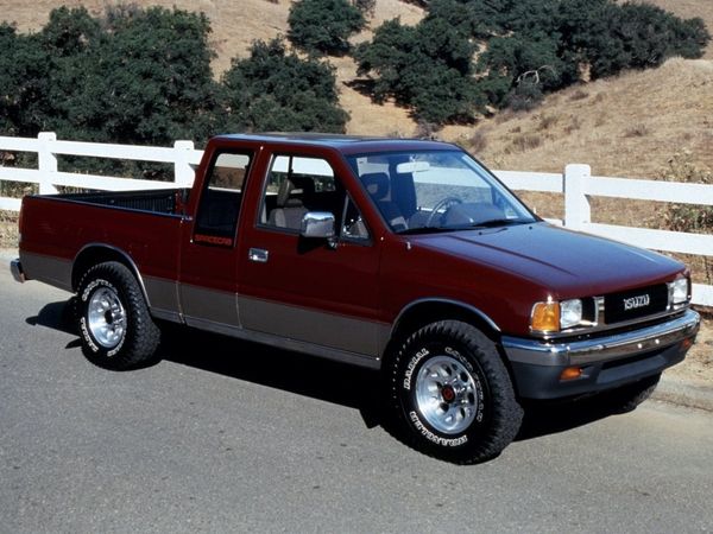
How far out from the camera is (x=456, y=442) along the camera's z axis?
5973 mm

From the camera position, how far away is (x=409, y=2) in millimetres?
78875

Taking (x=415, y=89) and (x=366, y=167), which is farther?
(x=415, y=89)

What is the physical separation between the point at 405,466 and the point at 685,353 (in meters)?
1.85

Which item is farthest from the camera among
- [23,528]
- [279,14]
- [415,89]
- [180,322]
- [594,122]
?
[279,14]

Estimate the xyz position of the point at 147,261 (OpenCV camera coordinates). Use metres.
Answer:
(-1.48, -0.04, 7.69)

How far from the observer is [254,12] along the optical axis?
6488 centimetres

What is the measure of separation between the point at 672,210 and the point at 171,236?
7.94 metres

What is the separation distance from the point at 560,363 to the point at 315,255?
1750mm

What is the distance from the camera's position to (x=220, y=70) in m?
52.1

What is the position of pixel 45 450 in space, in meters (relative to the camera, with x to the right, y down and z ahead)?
(-1.78, 1.05, 6.19)

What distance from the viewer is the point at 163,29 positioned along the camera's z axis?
37281 millimetres

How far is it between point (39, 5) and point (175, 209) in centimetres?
5225

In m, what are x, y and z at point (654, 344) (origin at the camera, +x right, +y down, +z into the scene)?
(1.67, 0.44, 6.07)

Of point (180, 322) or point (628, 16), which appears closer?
point (180, 322)

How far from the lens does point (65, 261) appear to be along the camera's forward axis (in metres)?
8.30

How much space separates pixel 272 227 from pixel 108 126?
27.3m

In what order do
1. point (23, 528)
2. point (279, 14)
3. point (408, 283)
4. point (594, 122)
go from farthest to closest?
point (279, 14)
point (594, 122)
point (408, 283)
point (23, 528)

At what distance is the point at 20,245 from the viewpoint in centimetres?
874

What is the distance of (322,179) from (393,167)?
0.58 meters

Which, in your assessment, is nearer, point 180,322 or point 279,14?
point 180,322

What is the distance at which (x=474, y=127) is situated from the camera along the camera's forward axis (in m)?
49.9

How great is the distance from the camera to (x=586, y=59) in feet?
181
